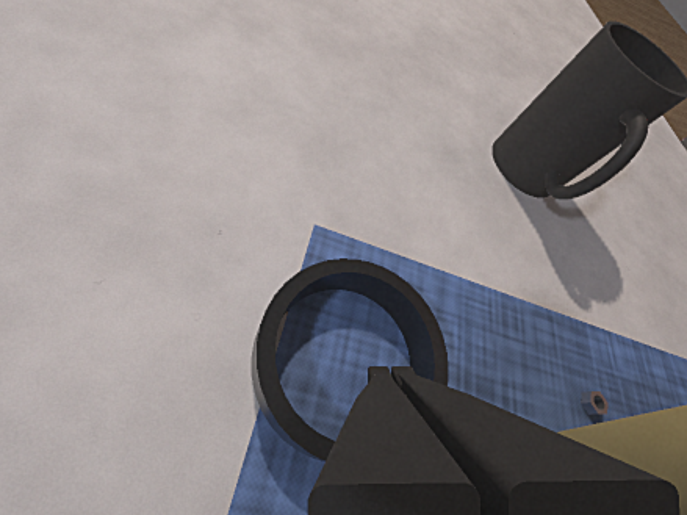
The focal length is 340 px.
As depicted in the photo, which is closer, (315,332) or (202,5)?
(315,332)

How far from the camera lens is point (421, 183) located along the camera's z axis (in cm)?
24.8

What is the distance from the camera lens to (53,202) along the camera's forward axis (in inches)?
6.33

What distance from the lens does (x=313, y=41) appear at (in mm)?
283

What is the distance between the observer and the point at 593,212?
1.006 ft

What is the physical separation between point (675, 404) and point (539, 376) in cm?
11.9

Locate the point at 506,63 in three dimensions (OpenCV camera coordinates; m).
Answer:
(0.185, -0.220, 0.383)

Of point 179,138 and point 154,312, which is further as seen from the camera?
point 179,138

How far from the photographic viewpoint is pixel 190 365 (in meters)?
0.148

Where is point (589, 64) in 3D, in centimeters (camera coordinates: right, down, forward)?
(15.9, -12.4, 21.7)

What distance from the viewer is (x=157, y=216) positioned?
0.569 ft

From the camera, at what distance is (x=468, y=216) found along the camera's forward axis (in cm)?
24.9

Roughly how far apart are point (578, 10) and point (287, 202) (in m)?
0.672

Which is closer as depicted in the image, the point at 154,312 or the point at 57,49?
the point at 154,312

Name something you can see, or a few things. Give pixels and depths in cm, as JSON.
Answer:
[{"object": "cup", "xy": [676, 462], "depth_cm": 11.9}, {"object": "nut", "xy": [593, 403], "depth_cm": 20.0}, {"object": "mug", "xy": [590, 115], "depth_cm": 22.3}]

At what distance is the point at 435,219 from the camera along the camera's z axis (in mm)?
237

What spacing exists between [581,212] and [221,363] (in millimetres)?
320

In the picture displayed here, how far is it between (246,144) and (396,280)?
0.416 feet
